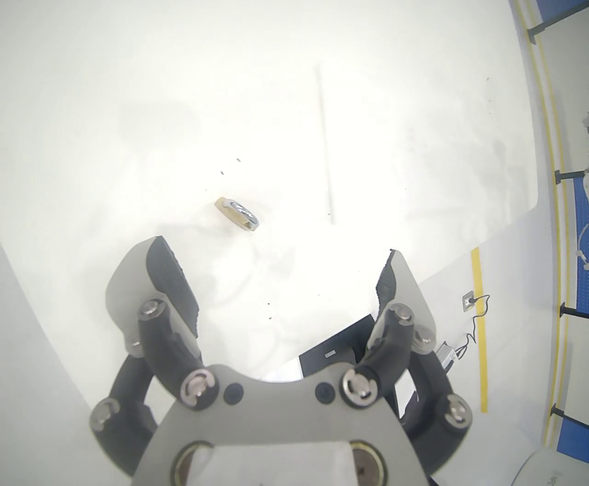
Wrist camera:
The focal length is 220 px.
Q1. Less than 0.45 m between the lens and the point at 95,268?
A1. Yes.

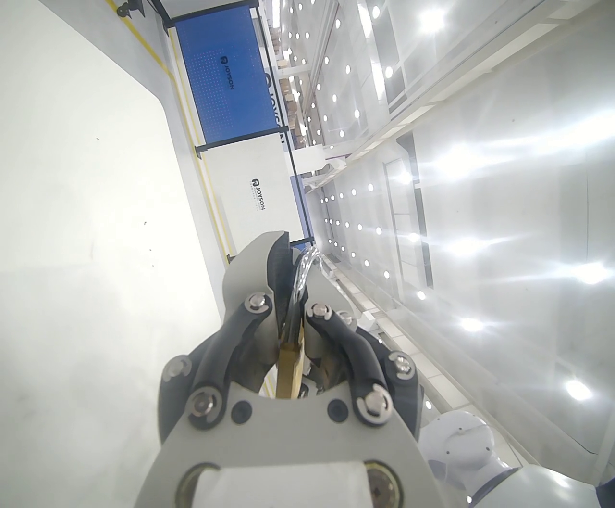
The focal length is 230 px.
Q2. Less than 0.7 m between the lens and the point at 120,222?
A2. Yes.

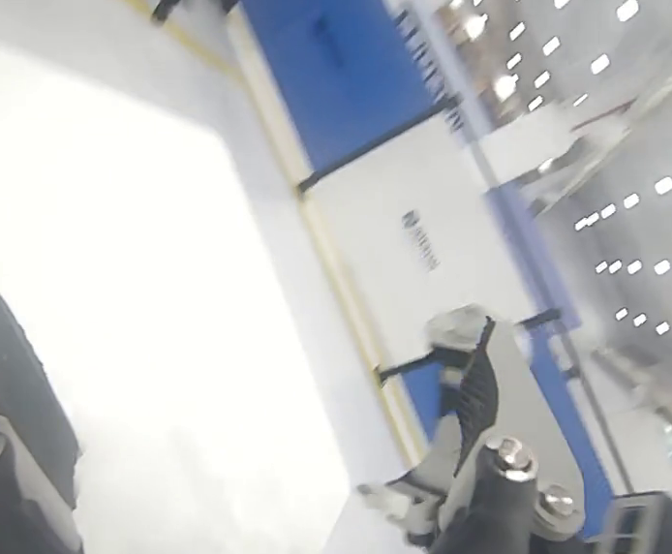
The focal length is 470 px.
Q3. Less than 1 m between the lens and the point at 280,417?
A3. Yes.

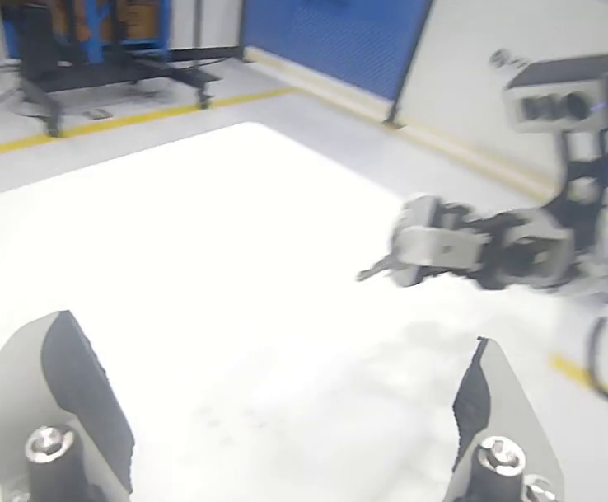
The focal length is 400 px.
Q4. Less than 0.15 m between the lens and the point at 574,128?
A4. No.

